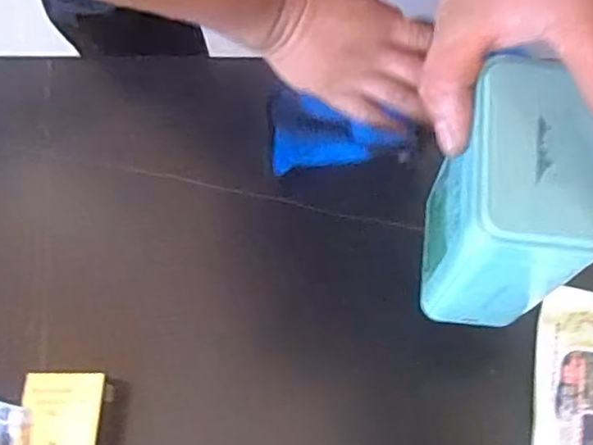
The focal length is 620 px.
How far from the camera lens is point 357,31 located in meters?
0.504

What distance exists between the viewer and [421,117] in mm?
504

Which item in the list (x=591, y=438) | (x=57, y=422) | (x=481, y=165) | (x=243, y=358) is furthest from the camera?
(x=243, y=358)

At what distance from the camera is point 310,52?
0.513 metres

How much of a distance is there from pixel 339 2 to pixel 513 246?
31.8 cm

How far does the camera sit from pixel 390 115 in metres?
0.510

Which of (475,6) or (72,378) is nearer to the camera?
(475,6)

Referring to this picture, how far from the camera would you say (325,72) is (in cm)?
51.4

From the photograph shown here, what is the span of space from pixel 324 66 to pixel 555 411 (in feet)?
1.045

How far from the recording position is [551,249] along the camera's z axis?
0.242m

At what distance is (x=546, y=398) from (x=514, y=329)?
1.205ft

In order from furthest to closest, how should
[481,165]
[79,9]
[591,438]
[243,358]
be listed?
[243,358]
[79,9]
[591,438]
[481,165]

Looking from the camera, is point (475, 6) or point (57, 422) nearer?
point (475, 6)

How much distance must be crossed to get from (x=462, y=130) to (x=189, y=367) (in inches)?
23.20

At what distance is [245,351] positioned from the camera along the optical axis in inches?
31.47

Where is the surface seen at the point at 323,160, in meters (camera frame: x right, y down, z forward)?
(0.028, -0.050, 0.531)

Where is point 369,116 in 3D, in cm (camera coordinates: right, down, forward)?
(6.4, -8.4, 51.4)

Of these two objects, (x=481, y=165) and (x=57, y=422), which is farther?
(x=57, y=422)

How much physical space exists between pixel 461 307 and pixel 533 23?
0.156 meters

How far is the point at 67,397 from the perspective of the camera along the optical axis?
467mm

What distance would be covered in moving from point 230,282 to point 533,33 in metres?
0.609

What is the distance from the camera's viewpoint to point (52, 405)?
0.463 m

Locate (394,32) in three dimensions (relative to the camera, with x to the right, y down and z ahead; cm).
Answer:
(8.3, -14.8, 50.5)
